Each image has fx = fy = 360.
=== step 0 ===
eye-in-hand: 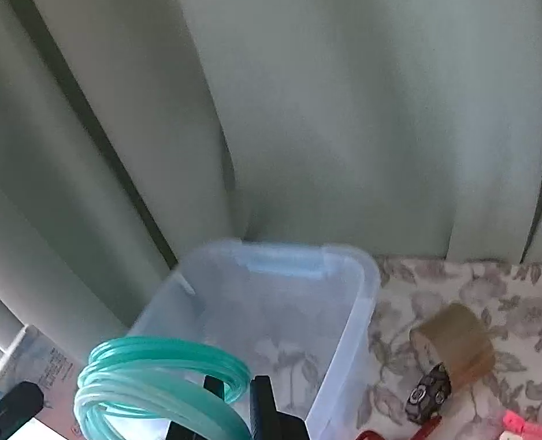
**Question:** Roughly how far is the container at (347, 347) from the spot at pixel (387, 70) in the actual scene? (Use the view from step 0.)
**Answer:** distance from the container at (347, 347) to the spot at pixel (387, 70) is roughly 24.1 centimetres

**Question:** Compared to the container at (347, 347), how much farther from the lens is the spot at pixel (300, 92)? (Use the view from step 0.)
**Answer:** Seen from the camera, the spot at pixel (300, 92) lies further off than the container at (347, 347) by about 10.4 centimetres.

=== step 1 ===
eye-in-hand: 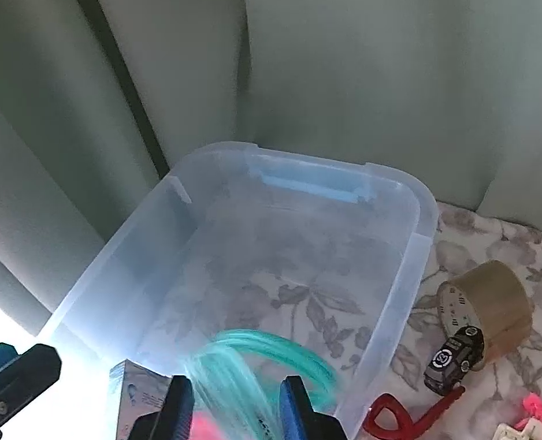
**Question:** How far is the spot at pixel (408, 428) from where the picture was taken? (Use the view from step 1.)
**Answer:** The estimated depth of the spot at pixel (408, 428) from the camera is 22.8 centimetres.

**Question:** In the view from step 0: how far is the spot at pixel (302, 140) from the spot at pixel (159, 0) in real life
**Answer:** The estimated distance from the spot at pixel (302, 140) to the spot at pixel (159, 0) is 20.7 centimetres.

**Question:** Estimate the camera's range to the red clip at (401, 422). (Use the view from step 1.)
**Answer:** From where the picture was taken, the red clip at (401, 422) is about 23.4 centimetres away.

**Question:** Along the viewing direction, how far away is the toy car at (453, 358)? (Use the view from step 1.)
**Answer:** The distance between the lens and the toy car at (453, 358) is 25.5 centimetres.

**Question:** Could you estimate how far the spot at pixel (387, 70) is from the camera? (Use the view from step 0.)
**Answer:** The spot at pixel (387, 70) appears at a camera distance of 29.4 centimetres.

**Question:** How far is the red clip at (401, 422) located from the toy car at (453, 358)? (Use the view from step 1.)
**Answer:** The Euclidean distance from the red clip at (401, 422) to the toy car at (453, 358) measures 7.0 centimetres.

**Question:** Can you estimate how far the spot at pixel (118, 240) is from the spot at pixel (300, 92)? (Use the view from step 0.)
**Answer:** The estimated distance from the spot at pixel (118, 240) to the spot at pixel (300, 92) is 26.1 centimetres.

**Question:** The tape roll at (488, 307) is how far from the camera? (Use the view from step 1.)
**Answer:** The estimated depth of the tape roll at (488, 307) from the camera is 23.4 centimetres.

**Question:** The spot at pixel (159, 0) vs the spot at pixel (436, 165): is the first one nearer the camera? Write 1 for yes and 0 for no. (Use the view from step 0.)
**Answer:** 1

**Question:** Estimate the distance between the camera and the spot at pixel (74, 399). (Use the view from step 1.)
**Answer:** Looking through the camera, the spot at pixel (74, 399) is about 23.5 centimetres away.

